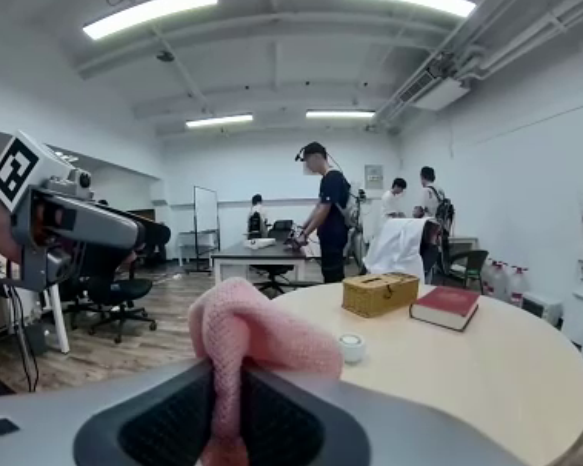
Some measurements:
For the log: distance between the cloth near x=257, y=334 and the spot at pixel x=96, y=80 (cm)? 457.3 centimetres
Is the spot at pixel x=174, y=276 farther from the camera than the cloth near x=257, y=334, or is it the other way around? The spot at pixel x=174, y=276
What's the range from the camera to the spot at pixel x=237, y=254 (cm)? 203.3 centimetres
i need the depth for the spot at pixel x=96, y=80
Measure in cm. 249.6 centimetres
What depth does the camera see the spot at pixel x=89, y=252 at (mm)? 184 millimetres
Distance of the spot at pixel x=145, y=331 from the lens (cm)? 184.1 centimetres
